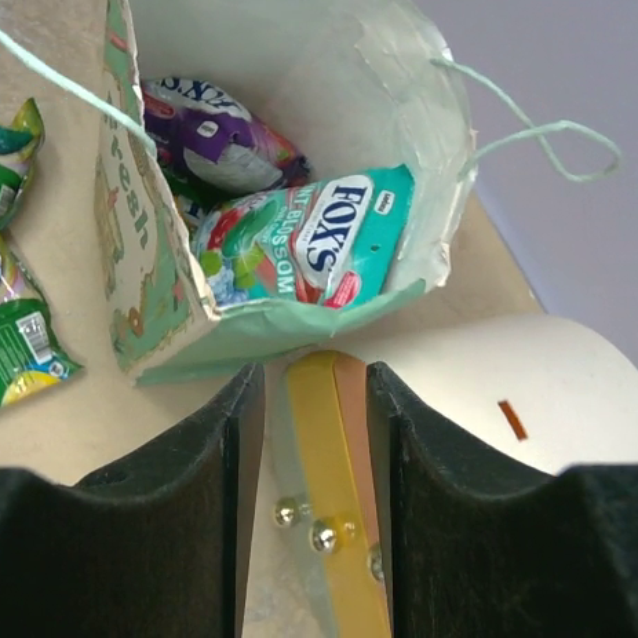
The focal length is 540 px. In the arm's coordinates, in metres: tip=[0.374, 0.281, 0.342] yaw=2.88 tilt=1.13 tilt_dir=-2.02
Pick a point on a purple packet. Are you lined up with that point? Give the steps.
Purple packet: at (207, 128)
Where the gripper would land if it went straight down: (172, 408)
Error right in the picture ≈ -0.006 m (measured in the arm's xy plane; from this camera angle, the point appears right of the landing spot)
Error up in the picture ≈ 0.168 m
Picture right, in the arm's axes = (cos(yaw), sin(yaw)) = (cos(2.88), sin(2.88)) = (-0.966, 0.259)
Picture up, in the arm's axes = (-sin(yaw), cos(yaw)) = (-0.259, -0.966)
Move = error right × picture right + error up × picture up = -0.006 × (-0.966, 0.259) + 0.168 × (-0.259, -0.966) = (-0.038, -0.164) m
New position = tip + move = (0.374, 0.281) + (-0.038, -0.164) = (0.336, 0.117) m
Distance to move = √((-0.038)² + (-0.164)²) = 0.168 m
Lined up (within 0.02 m)? 0.168 ≥ 0.02, so no
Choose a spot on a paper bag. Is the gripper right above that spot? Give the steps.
Paper bag: at (145, 239)
Where the gripper would land if it went straight down: (172, 408)
Error right in the picture ≈ -0.040 m
Error up in the picture ≈ 0.079 m
Picture right, in the arm's axes = (cos(yaw), sin(yaw)) = (cos(2.88), sin(2.88)) = (-0.966, 0.259)
Picture up, in the arm's axes = (-sin(yaw), cos(yaw)) = (-0.259, -0.966)
Move = error right × picture right + error up × picture up = -0.040 × (-0.966, 0.259) + 0.079 × (-0.259, -0.966) = (0.018, -0.087) m
New position = tip + move = (0.374, 0.281) + (0.018, -0.087) = (0.392, 0.194) m
Distance to move = √(0.018² + (-0.087)²) = 0.089 m
Lined up (within 0.02 m)? 0.089 ≥ 0.02, so no
